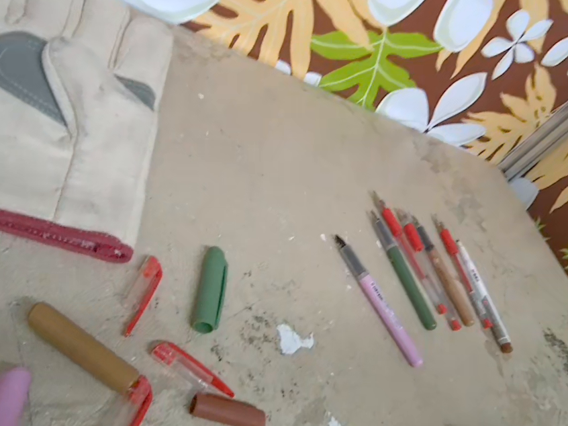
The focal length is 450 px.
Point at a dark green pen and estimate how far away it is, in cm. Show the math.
Pixel: (383, 232)
Opposite edges: (373, 212), (433, 329)
Size in the image = √((433 − 373)² + (329 − 212)²) = 131 px
True size ≈ 12.1 cm
Depth = focal length × true size / size in the image = 450 × 12.1 / 131 = 41.6 cm
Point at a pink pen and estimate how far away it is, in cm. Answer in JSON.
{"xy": [348, 254], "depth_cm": 39.3}
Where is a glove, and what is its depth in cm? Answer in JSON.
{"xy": [12, 142], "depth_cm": 26.3}
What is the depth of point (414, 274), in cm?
44.4
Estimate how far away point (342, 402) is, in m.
0.305
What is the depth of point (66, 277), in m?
0.246
